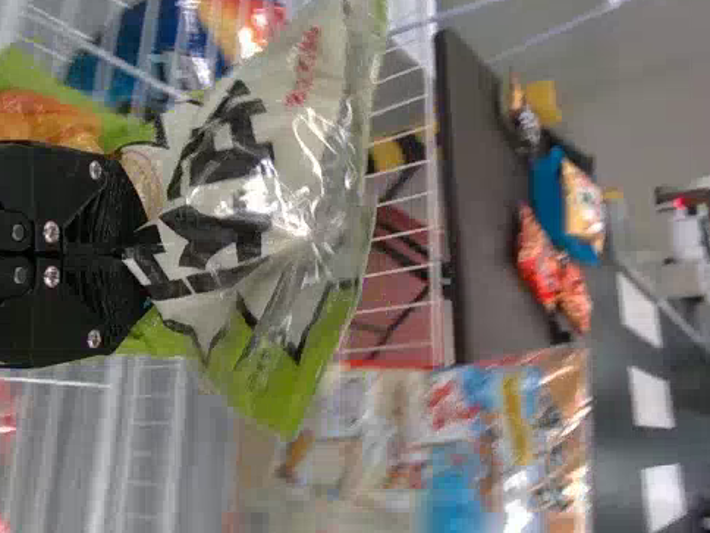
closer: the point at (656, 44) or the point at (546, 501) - The point at (546, 501).
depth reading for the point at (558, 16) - 1.57m.
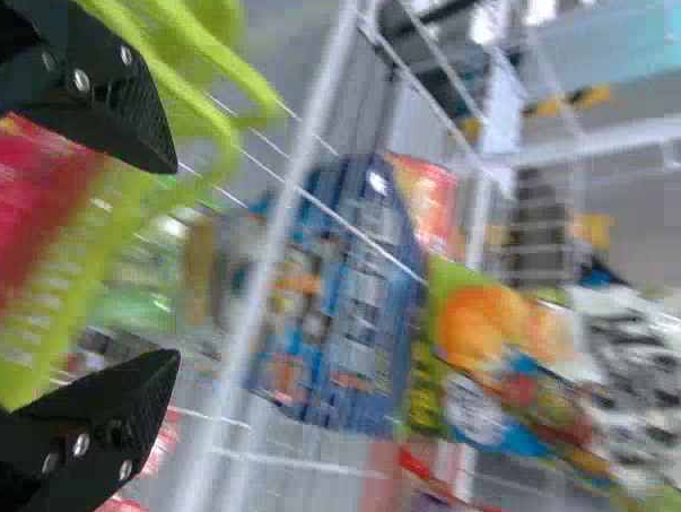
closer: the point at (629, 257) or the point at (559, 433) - The point at (559, 433).
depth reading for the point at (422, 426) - 0.35m.
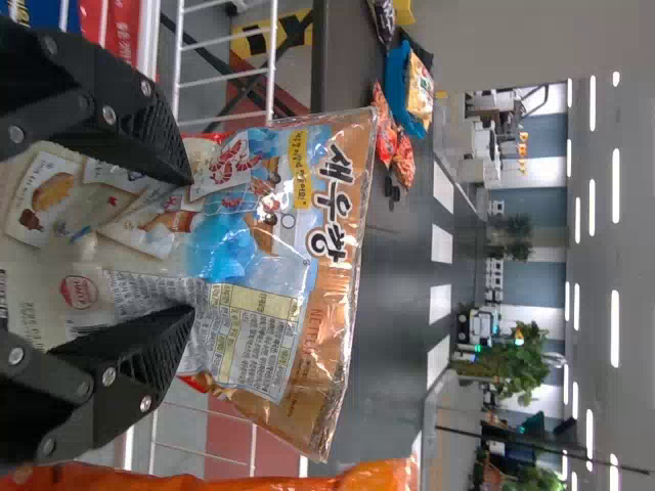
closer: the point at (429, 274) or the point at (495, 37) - The point at (495, 37).
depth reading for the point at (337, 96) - 0.99m.
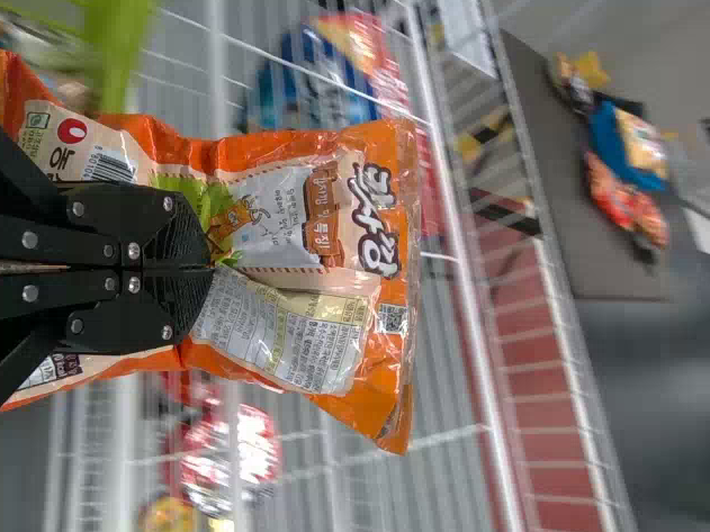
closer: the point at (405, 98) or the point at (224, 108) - The point at (224, 108).
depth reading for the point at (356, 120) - 0.46m.
